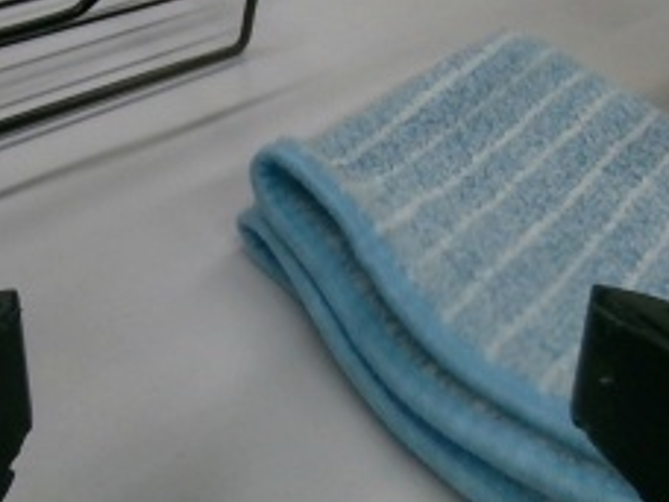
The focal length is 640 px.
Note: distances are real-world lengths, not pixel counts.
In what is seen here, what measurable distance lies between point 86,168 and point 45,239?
0.101ft

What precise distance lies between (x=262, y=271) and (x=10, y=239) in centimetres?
7.5

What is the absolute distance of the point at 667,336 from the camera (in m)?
0.075

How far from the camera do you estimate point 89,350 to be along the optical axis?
0.159 metres

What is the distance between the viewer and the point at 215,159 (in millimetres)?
211

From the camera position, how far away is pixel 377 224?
0.166 meters

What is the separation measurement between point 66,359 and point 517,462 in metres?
0.111

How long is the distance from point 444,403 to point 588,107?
0.403ft

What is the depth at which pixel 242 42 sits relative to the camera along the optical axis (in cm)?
24.6

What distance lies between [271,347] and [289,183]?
4.5 centimetres

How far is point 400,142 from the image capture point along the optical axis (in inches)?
7.73

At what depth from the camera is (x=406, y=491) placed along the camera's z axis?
0.157 meters

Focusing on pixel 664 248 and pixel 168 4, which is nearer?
pixel 664 248

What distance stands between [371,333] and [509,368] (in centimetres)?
3.2

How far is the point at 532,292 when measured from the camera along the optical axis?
17.5 cm

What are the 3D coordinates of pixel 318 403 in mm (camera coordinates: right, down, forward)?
(-5, 40, 166)

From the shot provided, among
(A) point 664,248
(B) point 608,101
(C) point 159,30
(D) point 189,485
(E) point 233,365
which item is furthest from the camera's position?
(C) point 159,30

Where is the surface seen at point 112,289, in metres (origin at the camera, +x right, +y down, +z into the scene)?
(-0.062, 0.011, 0.172)

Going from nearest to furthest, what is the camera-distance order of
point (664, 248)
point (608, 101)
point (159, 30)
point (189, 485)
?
point (189, 485) < point (664, 248) < point (608, 101) < point (159, 30)

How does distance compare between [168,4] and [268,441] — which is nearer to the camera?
[268,441]

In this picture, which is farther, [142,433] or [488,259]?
[488,259]

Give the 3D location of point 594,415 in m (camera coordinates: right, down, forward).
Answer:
(0.032, 0.021, 0.085)

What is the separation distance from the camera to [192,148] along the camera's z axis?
0.696 ft
